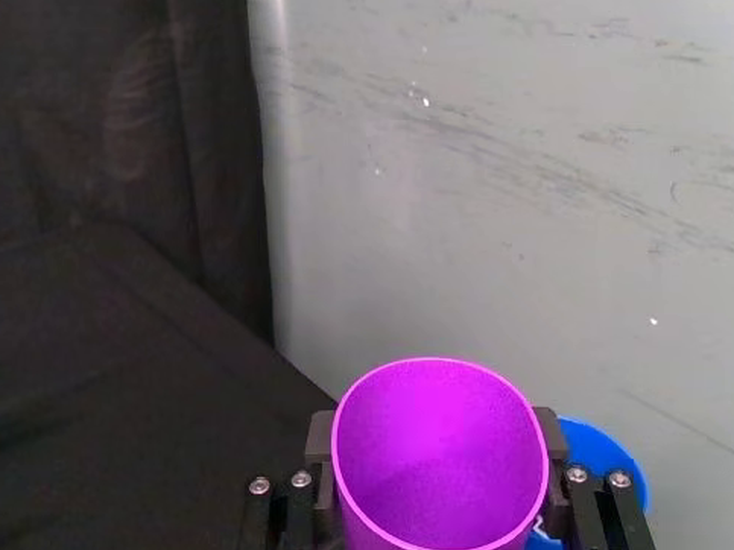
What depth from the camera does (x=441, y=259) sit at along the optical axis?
76.4 centimetres

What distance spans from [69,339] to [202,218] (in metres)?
0.34

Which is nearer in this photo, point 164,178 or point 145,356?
point 145,356

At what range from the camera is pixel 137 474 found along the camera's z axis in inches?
17.66

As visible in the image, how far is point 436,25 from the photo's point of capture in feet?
2.12

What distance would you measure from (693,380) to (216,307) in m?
0.47

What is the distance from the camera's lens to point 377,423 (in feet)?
0.55

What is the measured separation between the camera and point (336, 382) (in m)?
1.10

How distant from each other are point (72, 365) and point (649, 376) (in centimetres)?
54.2

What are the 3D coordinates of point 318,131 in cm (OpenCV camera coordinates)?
(-7.3, -21.7, 89.5)

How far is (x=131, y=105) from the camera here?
30.49 inches

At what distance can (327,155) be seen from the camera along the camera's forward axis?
0.90m

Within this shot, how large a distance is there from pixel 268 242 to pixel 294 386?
56.6 centimetres

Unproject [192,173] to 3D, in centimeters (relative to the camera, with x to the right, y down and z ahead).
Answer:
(-25.0, -14.5, 85.8)

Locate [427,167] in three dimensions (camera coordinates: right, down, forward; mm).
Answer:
(75, -133, 731)

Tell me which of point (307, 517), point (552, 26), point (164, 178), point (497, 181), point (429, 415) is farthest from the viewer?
point (164, 178)

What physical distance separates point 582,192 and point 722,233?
132 millimetres

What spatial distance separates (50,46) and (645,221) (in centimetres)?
68.1

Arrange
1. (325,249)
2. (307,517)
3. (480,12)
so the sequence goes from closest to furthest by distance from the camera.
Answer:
(307,517) < (480,12) < (325,249)

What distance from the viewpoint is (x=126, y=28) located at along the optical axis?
2.382 feet

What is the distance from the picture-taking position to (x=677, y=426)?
0.57m

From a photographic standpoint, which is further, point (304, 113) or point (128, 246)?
point (304, 113)

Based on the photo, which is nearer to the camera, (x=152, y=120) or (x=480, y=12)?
(x=480, y=12)
